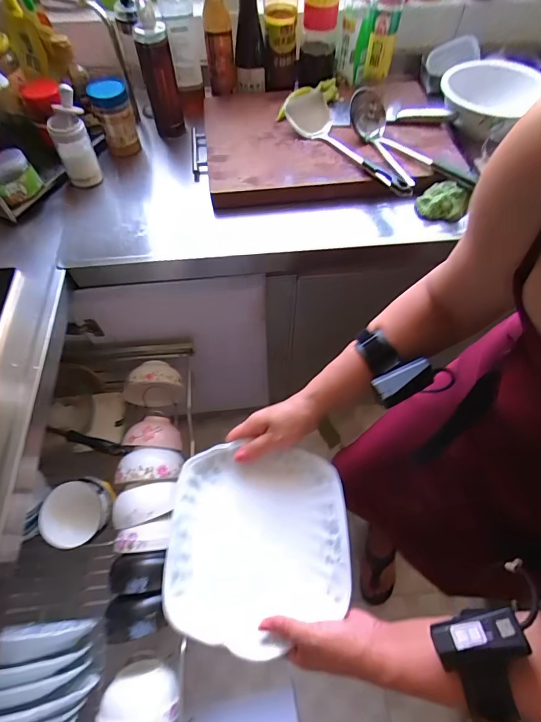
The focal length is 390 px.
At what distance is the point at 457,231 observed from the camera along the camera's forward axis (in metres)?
0.712

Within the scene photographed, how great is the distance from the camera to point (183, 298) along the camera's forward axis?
764 mm

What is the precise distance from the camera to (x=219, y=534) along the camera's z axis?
1.516 feet

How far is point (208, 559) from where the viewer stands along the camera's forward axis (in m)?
0.444

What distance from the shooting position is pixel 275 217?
74.3 cm

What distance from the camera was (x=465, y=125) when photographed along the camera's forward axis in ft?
2.614

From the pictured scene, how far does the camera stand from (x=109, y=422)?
34.87 inches

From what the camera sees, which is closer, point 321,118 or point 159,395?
point 321,118

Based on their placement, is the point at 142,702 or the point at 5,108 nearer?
the point at 142,702

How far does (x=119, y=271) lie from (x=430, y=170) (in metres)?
0.596

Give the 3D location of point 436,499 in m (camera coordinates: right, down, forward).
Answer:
(0.246, 0.206, 0.586)

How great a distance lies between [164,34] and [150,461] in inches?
31.29

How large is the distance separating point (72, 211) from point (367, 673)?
858mm

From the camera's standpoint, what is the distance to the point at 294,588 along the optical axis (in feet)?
1.432

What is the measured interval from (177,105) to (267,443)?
75.3 centimetres

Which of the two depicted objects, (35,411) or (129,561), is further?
(35,411)

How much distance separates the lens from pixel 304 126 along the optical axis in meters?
0.786

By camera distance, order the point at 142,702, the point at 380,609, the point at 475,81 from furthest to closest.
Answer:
1. the point at 380,609
2. the point at 475,81
3. the point at 142,702

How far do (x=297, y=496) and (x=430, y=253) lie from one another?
50.8cm

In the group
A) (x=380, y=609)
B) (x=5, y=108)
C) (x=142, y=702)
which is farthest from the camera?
(x=380, y=609)

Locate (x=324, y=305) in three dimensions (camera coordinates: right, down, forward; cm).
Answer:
(11.6, -11.8, 84.9)

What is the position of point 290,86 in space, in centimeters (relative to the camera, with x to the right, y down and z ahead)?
(4.4, -61.4, 88.6)

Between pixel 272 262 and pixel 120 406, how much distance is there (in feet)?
1.587
